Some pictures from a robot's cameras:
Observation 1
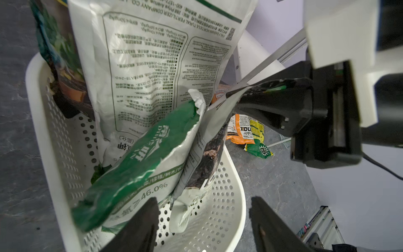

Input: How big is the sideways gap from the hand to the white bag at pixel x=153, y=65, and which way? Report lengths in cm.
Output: left: 5.1 centimeters
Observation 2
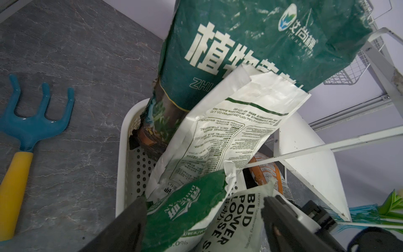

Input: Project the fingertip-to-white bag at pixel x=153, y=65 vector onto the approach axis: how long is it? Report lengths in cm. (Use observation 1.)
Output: 9.2 centimeters
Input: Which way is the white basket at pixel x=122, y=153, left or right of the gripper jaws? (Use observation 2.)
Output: left
